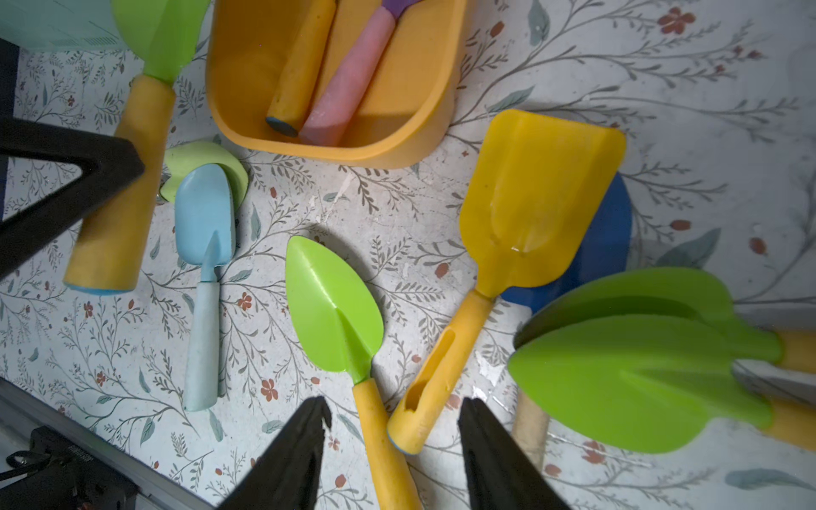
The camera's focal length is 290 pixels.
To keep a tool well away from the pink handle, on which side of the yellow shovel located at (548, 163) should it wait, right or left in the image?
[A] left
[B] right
[B]
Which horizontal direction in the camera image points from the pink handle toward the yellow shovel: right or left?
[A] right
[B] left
[A]
